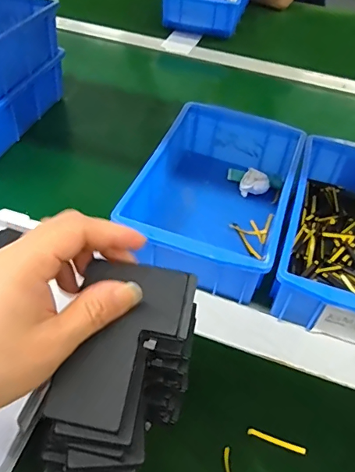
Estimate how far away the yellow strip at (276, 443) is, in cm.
29.8
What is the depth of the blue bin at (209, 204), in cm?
42.9
